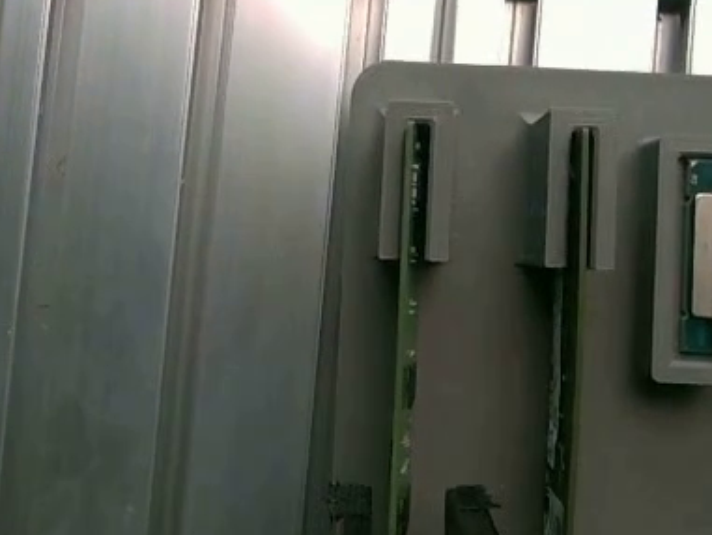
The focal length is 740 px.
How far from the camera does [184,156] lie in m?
0.194

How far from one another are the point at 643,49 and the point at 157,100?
0.421 feet

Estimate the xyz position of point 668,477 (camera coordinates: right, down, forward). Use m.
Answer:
(0.076, 0.051, 0.181)

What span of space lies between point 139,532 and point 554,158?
0.460 ft

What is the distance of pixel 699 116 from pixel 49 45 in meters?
0.170

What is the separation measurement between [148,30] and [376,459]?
0.413 feet

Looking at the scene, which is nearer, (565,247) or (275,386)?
(565,247)

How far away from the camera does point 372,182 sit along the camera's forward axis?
0.185m

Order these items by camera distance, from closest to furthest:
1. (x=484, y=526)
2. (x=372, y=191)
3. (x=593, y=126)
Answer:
(x=484, y=526)
(x=593, y=126)
(x=372, y=191)

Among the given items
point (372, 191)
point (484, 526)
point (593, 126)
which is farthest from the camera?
point (372, 191)

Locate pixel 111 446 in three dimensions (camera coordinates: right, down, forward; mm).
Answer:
(-63, 46, 195)

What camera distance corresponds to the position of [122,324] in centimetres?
19.5

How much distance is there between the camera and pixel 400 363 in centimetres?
16.1

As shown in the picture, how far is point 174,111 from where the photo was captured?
7.61 inches

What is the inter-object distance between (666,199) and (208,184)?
11.4cm

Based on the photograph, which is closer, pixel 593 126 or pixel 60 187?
pixel 593 126

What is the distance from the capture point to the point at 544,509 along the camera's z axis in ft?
0.593

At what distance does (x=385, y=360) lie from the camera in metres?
0.185

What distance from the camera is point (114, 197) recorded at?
194mm

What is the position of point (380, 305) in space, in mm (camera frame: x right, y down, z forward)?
(6, 9, 185)

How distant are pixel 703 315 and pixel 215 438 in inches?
4.86

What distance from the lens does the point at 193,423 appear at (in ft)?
0.636
